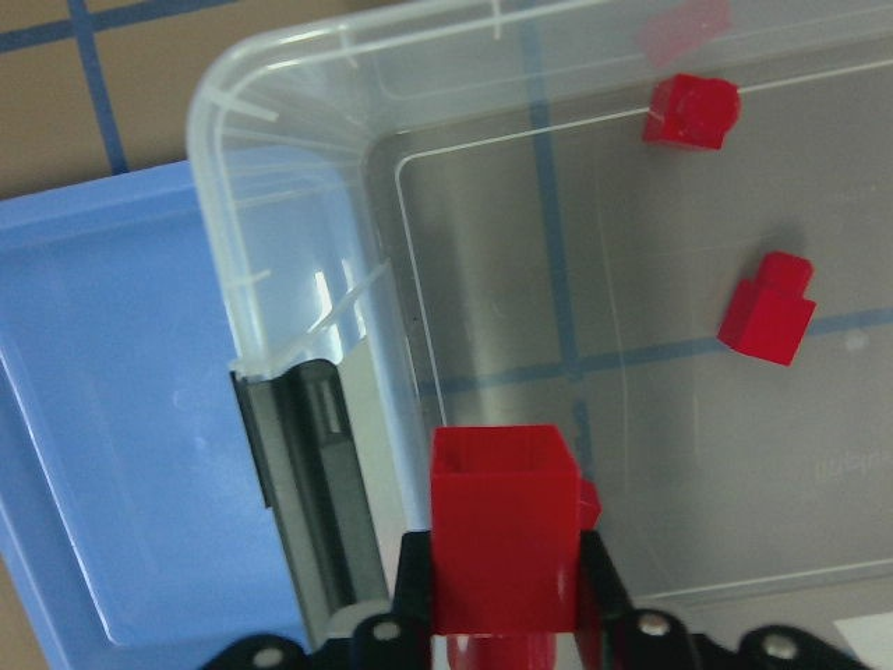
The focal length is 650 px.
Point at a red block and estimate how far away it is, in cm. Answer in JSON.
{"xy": [503, 524], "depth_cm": 13.7}
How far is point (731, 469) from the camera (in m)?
0.396
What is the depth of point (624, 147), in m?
0.348
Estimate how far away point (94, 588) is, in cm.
43.4
